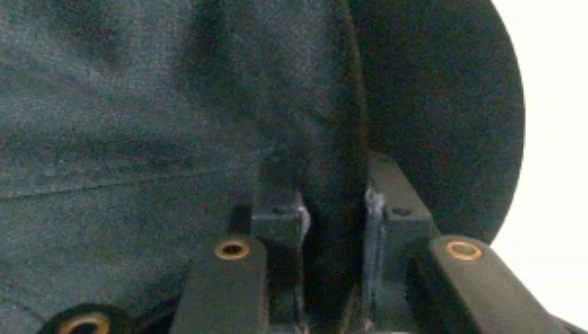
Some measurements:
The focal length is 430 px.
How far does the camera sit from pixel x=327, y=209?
About 0.094 meters.
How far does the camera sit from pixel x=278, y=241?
About 0.081 meters.
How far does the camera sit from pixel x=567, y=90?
About 0.168 meters.
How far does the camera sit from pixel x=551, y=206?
About 0.176 meters.
